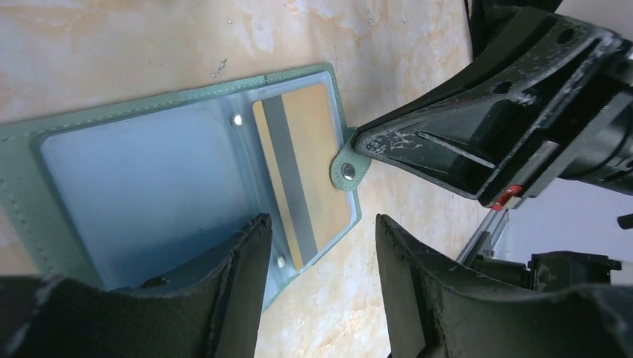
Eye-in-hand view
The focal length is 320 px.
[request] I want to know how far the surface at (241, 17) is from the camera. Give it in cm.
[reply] It's about 14.4 centimetres away.
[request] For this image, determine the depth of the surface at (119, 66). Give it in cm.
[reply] About 10.7 centimetres.
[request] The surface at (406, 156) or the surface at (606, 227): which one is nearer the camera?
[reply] The surface at (406, 156).
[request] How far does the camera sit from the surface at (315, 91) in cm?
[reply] I'd say 17.3 centimetres.
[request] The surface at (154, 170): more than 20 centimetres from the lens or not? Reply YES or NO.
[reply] NO
